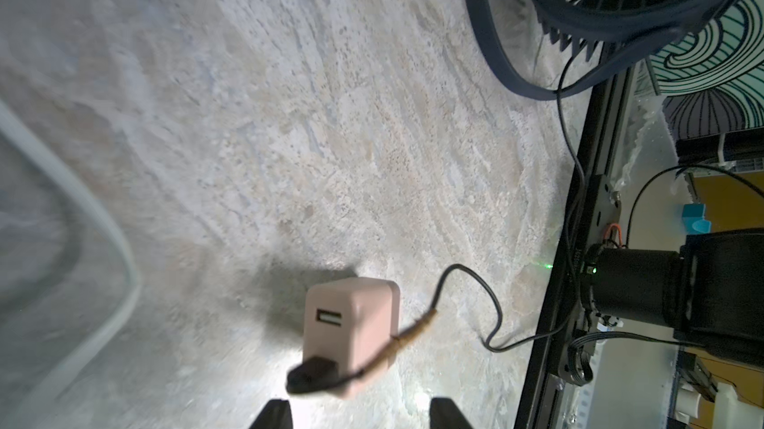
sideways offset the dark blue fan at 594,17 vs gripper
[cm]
Right by 13.4 cm.

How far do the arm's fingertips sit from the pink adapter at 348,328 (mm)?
30 mm.

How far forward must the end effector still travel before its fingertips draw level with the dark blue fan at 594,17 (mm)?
145 mm.

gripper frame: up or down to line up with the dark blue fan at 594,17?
Up.

